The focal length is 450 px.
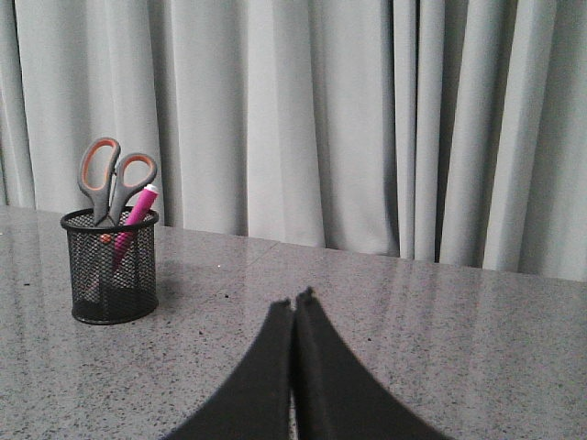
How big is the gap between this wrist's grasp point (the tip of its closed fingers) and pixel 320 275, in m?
0.468

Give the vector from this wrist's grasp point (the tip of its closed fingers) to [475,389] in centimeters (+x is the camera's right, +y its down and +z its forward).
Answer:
(13.8, 10.7, 23.6)

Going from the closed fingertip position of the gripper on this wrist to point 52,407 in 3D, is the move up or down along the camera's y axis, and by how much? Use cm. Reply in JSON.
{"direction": "down", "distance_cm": 10.3}

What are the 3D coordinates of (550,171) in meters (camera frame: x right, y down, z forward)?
(0.345, -0.053, 0.617)

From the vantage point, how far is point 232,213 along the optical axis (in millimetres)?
755

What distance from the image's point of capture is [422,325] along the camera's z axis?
0.453m

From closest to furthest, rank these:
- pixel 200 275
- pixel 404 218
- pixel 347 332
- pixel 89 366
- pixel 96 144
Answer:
pixel 89 366, pixel 347 332, pixel 96 144, pixel 200 275, pixel 404 218

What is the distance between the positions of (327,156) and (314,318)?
2.046 feet

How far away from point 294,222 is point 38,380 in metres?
0.428

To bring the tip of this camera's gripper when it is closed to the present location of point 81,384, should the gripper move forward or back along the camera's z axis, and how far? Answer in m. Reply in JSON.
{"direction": "forward", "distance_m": 0.220}

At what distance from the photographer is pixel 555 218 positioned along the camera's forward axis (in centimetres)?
62.7

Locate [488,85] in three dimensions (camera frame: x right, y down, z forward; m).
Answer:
(0.253, -0.165, 0.598)

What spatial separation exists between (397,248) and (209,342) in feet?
1.298

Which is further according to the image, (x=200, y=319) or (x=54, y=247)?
(x=54, y=247)

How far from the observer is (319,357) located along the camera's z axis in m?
0.083

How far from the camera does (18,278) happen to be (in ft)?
1.742

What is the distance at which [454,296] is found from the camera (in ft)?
1.738

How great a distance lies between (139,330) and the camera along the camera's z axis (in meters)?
0.419

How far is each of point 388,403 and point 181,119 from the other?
0.702 m

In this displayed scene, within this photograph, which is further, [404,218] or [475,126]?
[404,218]

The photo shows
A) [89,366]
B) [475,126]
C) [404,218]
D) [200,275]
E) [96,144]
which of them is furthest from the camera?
[404,218]

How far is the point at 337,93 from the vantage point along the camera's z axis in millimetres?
687

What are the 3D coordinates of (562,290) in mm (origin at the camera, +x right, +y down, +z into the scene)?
(329, 99, 561)

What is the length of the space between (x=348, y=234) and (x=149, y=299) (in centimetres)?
36.2

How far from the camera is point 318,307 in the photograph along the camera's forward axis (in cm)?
10.8

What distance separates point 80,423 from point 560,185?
61.8cm

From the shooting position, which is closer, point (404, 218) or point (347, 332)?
point (347, 332)
